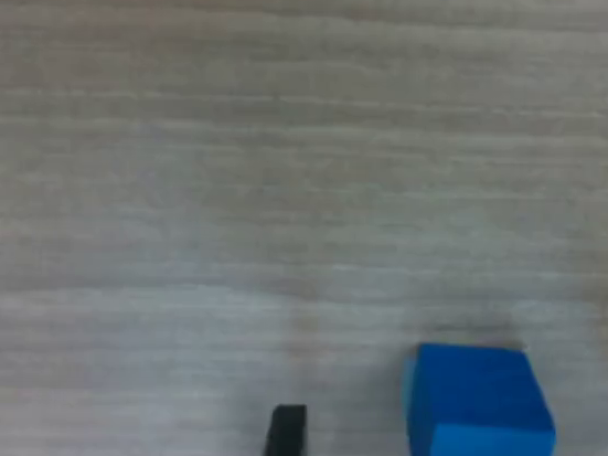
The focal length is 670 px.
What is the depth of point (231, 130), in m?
0.13
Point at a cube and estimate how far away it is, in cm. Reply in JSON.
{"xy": [477, 403], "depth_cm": 14.0}
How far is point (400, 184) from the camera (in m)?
0.14
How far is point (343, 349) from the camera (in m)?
0.16
